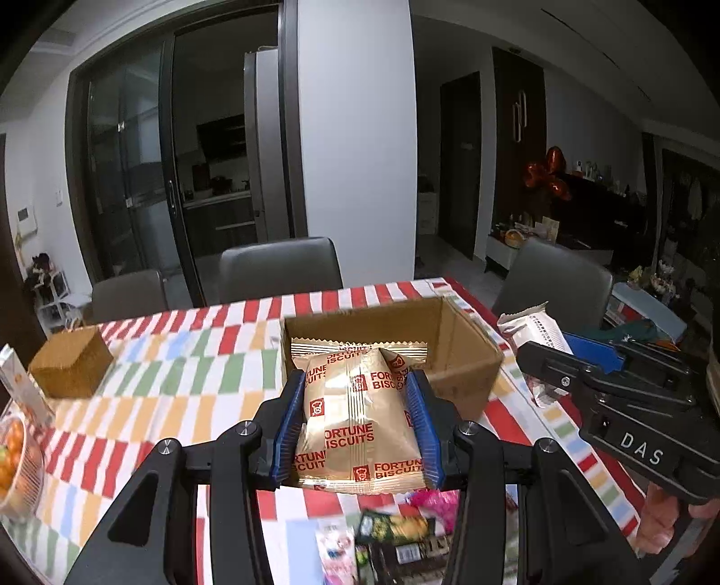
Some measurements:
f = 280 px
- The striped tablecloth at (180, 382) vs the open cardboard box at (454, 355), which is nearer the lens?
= open cardboard box
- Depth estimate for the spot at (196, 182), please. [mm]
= 2960
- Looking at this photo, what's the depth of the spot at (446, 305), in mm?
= 381
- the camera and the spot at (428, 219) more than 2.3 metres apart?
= Yes.
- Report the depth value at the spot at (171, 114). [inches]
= 38.6
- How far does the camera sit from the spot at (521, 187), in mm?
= 2167
